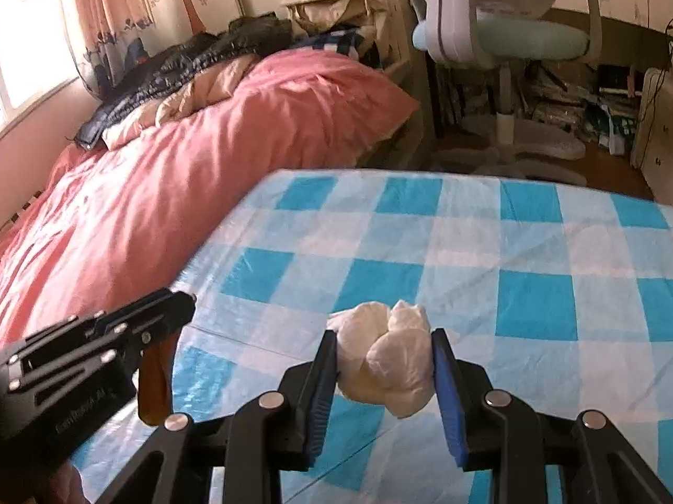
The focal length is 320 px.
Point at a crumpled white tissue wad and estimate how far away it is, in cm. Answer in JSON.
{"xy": [390, 360], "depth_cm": 10.3}
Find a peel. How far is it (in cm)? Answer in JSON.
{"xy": [155, 389], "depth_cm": 12.6}
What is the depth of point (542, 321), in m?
0.189
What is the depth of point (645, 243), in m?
0.205
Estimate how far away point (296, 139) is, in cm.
44.4
